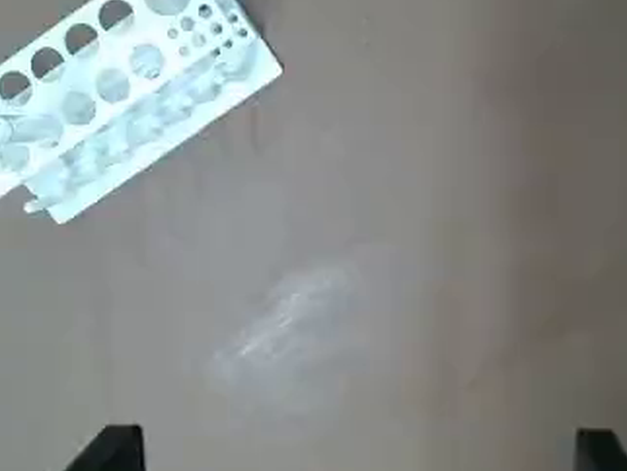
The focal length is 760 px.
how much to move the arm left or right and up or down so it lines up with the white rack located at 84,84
left 20.6 cm, then up 8.1 cm

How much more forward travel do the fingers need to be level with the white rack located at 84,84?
~34.5 cm

